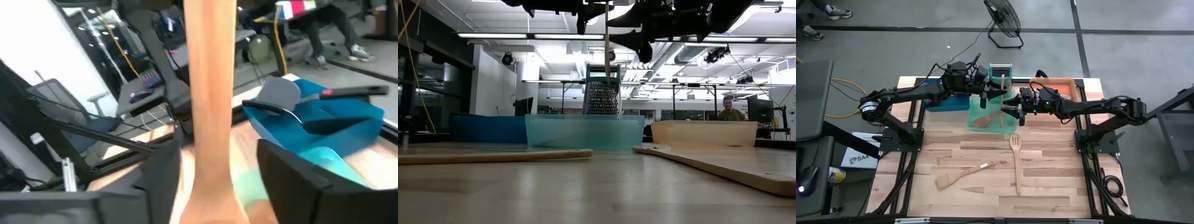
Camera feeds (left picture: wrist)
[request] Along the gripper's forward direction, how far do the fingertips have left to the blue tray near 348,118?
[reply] The blue tray near 348,118: 23.7 centimeters.
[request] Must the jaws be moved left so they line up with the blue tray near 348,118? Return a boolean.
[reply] False
